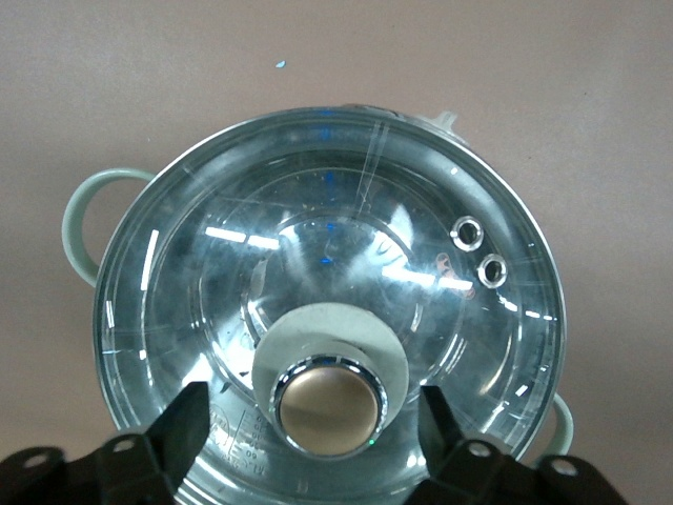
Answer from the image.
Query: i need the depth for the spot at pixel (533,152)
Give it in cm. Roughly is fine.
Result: Somewhere near 32 cm.
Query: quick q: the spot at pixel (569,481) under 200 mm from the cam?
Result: Yes.
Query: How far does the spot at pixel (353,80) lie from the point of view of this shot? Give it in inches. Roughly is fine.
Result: 12 in or so.
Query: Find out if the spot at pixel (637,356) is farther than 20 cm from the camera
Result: Yes.
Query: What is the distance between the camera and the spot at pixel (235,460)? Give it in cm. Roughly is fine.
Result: Roughly 22 cm from the viewpoint.
